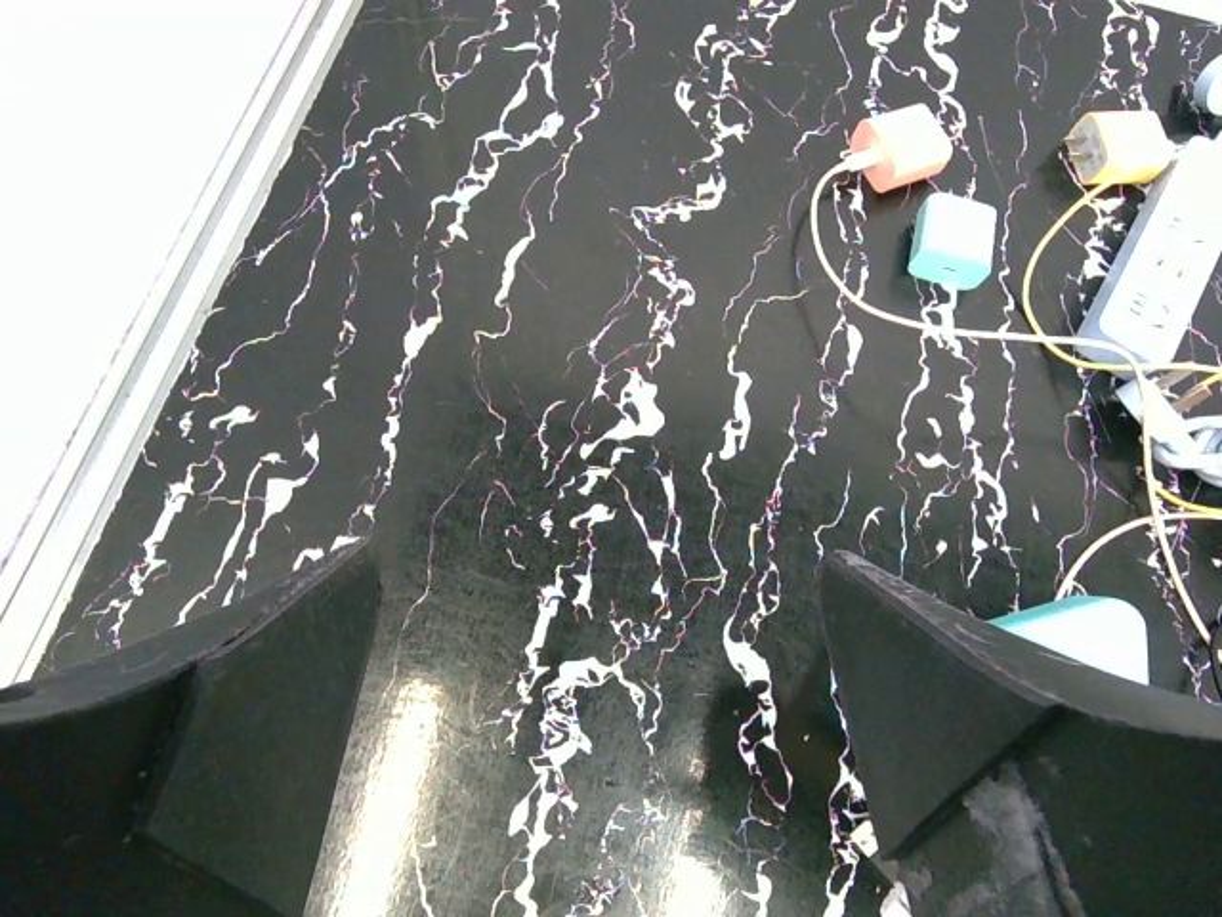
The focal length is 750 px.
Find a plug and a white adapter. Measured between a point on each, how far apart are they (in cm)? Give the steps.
Plug: pixel (1117, 148), depth ≈ 45.0 cm
White adapter: pixel (1142, 306), depth ≈ 41.5 cm
Offset in the image plane ≈ 10.5 cm
Depth offset = 45.0 − 41.5 = 3.5 cm
Distance = √(offset in the image plane² + depth offset²) = √(10.5² + 3.5²) = 11.1 cm
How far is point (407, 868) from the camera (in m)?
0.32
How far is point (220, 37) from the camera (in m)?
0.44
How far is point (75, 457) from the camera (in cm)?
37.3
